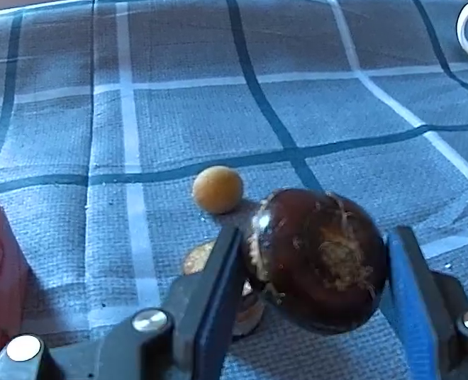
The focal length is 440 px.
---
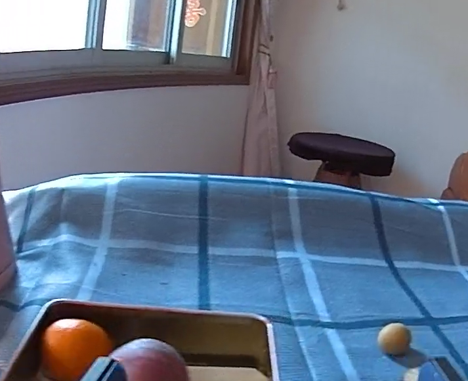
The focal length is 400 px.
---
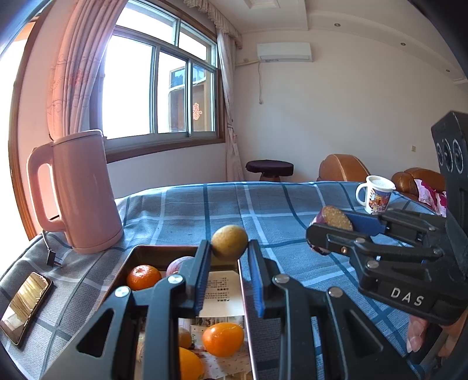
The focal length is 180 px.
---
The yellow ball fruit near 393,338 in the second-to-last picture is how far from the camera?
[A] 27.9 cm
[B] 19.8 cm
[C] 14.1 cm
[A]
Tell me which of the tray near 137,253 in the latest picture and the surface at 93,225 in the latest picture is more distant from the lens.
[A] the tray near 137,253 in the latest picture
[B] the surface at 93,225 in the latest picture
[B]
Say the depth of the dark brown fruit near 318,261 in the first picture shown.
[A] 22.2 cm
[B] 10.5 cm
[B]
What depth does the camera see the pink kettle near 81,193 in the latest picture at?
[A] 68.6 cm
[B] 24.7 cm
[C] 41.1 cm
[B]
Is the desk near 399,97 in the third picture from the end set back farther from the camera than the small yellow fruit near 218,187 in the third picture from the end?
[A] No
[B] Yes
[B]
